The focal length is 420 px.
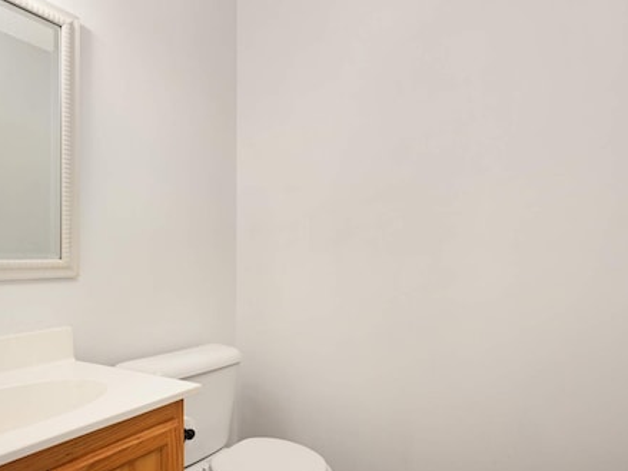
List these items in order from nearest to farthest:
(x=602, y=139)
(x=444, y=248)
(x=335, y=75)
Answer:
(x=602, y=139), (x=444, y=248), (x=335, y=75)

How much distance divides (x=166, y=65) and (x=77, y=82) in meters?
0.41

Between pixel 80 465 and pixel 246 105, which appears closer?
pixel 80 465

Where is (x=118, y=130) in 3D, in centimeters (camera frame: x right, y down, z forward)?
(-68, -36, 154)

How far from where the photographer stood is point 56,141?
1352 mm

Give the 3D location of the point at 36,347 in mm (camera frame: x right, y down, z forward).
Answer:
(-800, 326, 1240)

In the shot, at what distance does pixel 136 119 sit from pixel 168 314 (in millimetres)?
741

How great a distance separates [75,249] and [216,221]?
646 mm

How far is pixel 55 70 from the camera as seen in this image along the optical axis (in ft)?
4.46

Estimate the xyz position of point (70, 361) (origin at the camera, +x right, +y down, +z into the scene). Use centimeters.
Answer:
(-74, 39, 129)

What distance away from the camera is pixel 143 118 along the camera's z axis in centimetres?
163

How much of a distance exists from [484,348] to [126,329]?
1.27 meters

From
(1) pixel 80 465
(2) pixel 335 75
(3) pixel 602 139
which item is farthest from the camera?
(2) pixel 335 75

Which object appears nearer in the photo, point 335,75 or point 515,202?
point 515,202

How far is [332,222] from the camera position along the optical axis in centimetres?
176

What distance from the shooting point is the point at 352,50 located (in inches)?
69.2

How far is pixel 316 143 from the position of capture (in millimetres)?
1820

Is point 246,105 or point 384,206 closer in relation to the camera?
point 384,206

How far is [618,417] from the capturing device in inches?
46.7

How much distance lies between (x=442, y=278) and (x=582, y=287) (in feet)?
1.46

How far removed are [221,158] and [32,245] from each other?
0.88 m

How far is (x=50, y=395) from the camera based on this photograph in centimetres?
110

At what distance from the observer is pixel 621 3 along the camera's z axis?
1.26 m
